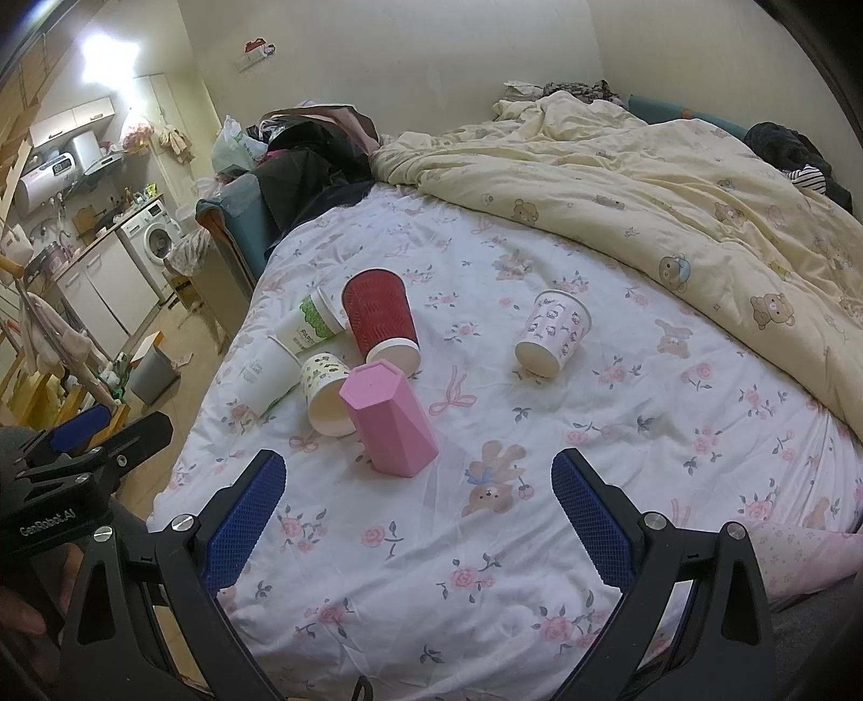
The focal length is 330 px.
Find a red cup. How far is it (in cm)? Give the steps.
Location: (372, 295)
Edge pixels: (352, 331), (411, 316)
Span in pixels = √((411 - 352)² + (331 - 316)²) = 61 px
Real span ≈ 7.0 cm
Distance = focal length · real span / span in pixels = 330 · 7.0 / 61 = 37.9 cm
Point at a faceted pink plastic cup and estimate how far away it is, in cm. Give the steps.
Location: (391, 422)
Edge pixels: (358, 433), (420, 405)
Span in pixels = √((420 - 358)² + (433 - 405)²) = 68 px
Real span ≈ 5.5 cm
Distance = focal length · real span / span in pixels = 330 · 5.5 / 68 = 26.7 cm
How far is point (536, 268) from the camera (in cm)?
45.7
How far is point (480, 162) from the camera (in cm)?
64.8
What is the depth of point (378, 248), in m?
0.60
